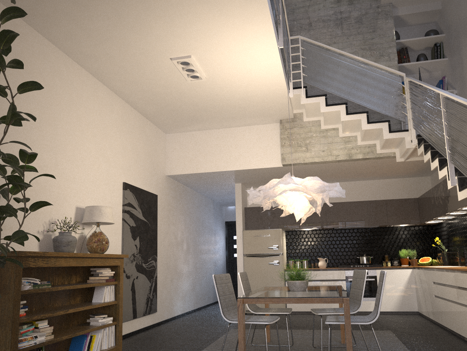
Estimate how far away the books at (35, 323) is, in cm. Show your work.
Edge pixels: (25, 324), (47, 322)
Physical size ≈ 20.9 cm
Size in pixels = √((47 - 25)² + (324 - 322)²) = 22 px
Focal length ≈ 400 px
Distance from the camera = focal length · physical size / size in pixels = 400 · 20.9 / 22 = 380.0 cm
